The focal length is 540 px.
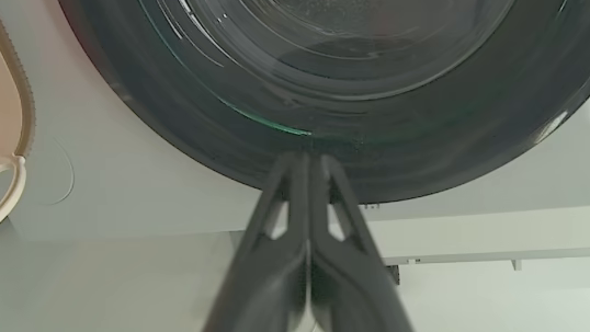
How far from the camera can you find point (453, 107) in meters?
0.402

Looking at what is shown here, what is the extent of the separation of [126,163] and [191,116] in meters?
0.110

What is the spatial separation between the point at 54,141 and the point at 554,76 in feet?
1.397

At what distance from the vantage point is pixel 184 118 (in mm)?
422

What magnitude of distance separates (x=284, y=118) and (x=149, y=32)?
0.122 meters

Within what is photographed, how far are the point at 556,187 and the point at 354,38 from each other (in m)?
0.219

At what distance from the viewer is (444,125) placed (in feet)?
1.335

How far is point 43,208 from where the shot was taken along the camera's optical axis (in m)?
0.541

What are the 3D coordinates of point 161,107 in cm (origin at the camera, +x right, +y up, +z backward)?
(-10.3, 4.6, -41.9)

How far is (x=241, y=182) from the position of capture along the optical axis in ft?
1.483

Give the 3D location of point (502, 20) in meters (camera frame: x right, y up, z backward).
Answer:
(0.157, 0.109, -0.387)

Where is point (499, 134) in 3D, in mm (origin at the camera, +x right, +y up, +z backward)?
(156, 24, -400)

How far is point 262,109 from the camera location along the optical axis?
42.6cm

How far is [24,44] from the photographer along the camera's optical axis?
1.453 feet

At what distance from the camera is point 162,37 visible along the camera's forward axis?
0.400 meters

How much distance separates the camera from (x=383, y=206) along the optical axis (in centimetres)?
48.4
